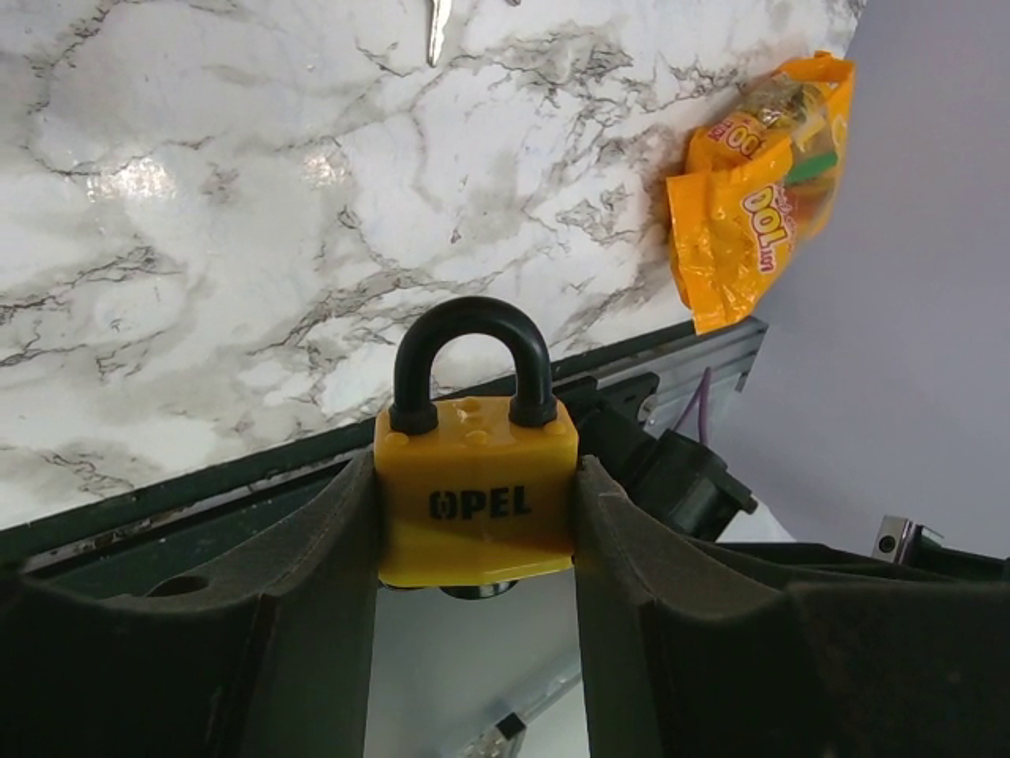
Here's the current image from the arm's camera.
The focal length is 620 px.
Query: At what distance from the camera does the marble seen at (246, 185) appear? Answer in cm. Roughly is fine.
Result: about 26cm
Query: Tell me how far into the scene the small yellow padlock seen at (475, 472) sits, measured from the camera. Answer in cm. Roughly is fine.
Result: about 13cm
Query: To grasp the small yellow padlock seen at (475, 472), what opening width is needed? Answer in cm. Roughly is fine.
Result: about 4cm
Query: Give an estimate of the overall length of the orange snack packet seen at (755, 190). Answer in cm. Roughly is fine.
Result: about 20cm
